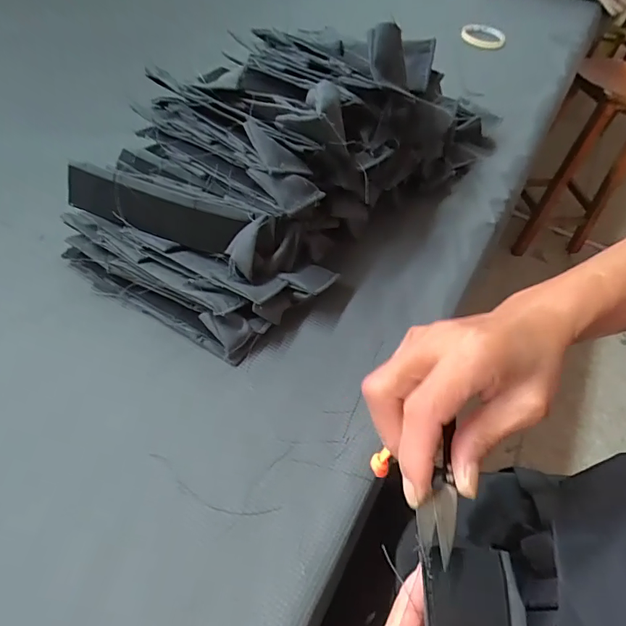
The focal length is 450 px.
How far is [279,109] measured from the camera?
1.230 ft

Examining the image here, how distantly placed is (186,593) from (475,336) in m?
0.228

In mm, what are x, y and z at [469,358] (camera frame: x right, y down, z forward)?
(68, 20, 197)

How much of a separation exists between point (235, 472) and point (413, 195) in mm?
375

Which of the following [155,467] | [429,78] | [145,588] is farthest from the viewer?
[429,78]

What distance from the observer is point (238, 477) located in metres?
0.319

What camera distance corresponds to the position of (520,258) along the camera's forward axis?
1623 millimetres

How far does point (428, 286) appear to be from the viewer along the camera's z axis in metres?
0.456

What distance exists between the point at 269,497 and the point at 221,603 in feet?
0.220

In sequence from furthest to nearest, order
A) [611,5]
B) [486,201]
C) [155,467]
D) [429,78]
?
1. [611,5]
2. [486,201]
3. [429,78]
4. [155,467]

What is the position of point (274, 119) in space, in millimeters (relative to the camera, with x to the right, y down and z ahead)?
(-33, -163, 382)

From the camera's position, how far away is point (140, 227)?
0.410 meters

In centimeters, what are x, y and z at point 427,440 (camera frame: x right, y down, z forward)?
(4.8, 5.3, 19.0)

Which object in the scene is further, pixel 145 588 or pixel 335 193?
pixel 335 193

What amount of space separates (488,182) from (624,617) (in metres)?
0.511

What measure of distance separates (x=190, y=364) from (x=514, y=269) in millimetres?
1518

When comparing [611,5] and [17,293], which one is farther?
[611,5]

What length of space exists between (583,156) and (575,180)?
4.65 inches

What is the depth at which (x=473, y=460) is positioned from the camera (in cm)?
20.4

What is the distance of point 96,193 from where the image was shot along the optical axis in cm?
41.6

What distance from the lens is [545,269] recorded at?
1.660m

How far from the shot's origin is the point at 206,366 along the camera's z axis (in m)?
0.374

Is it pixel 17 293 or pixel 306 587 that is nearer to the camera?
pixel 306 587
